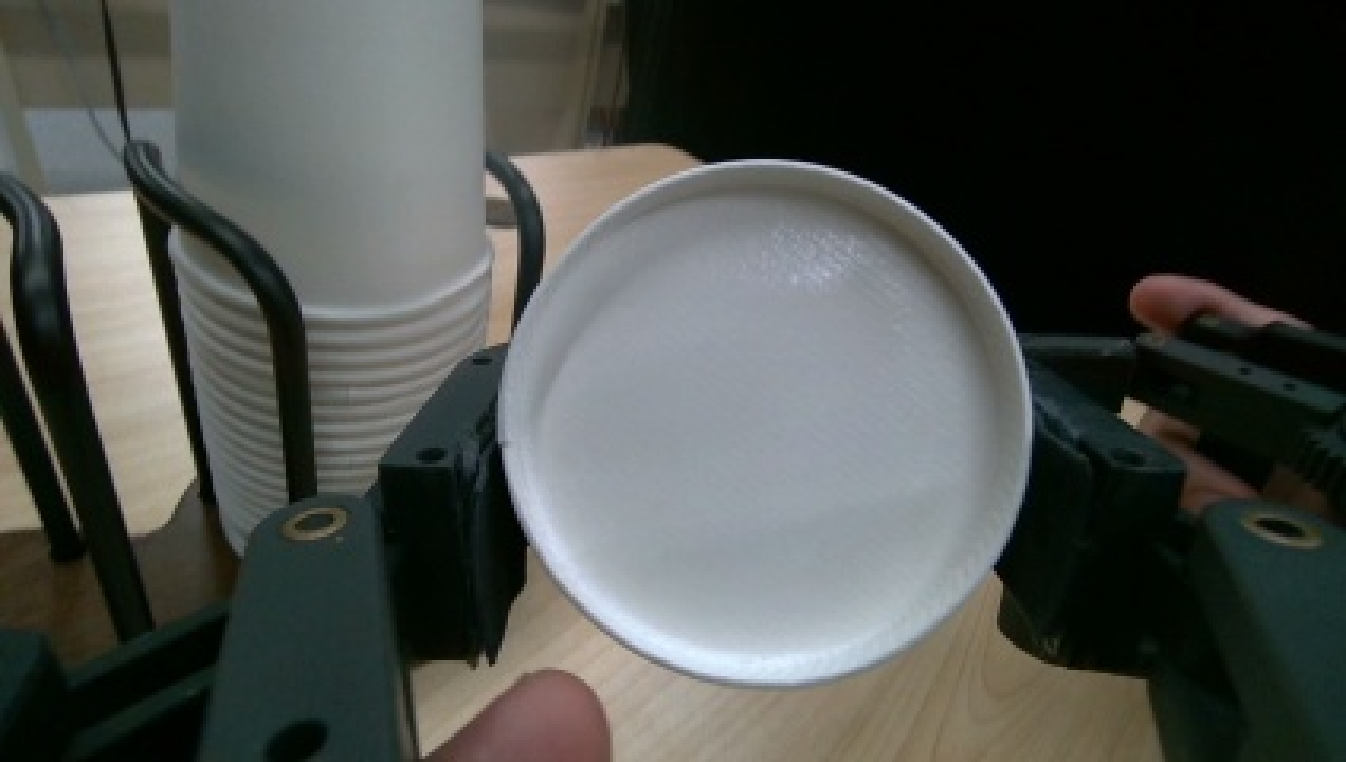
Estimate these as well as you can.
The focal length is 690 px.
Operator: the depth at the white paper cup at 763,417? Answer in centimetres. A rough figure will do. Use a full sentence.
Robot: From the viewpoint of this photo, the white paper cup at 763,417 is 8 centimetres away.
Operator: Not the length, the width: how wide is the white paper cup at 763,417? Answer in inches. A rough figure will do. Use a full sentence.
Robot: Edge to edge, the white paper cup at 763,417 spans 2 inches.
